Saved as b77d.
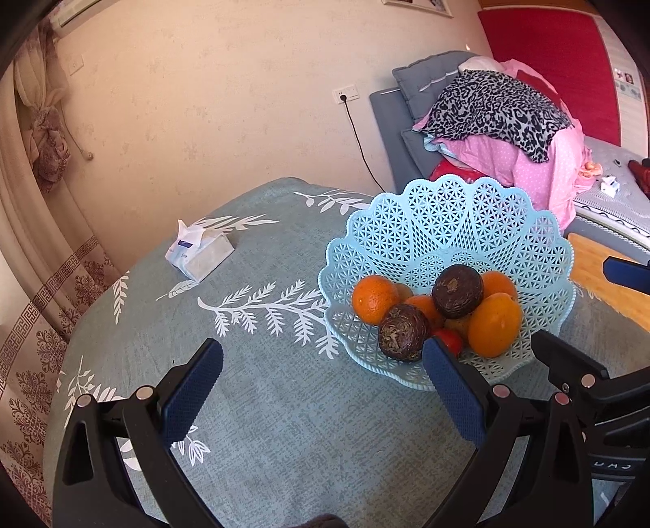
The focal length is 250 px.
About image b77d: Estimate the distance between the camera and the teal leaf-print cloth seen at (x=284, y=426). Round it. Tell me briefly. Close to 17 centimetres.
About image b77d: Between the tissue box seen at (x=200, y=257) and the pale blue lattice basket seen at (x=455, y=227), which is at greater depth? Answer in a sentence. The tissue box is further away.
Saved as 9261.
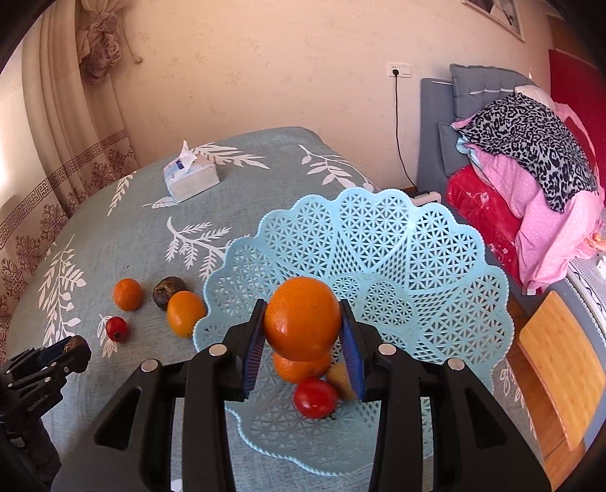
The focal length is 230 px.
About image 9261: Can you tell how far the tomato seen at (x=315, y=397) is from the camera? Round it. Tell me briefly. 11 centimetres or so.
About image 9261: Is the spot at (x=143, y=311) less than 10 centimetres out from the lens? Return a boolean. false
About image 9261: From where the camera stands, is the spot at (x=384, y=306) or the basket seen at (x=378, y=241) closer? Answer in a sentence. The spot at (x=384, y=306) sits closer.
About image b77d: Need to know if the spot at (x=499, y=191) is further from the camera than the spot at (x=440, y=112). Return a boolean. false
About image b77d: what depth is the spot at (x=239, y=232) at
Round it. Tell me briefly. Roughly 47 centimetres.
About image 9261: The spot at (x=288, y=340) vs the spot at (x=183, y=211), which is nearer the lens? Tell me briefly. The spot at (x=288, y=340), by the look of it.
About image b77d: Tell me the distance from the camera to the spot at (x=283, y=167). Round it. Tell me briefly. About 122 centimetres.
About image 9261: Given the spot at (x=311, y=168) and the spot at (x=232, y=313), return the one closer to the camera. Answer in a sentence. The spot at (x=232, y=313) sits closer.
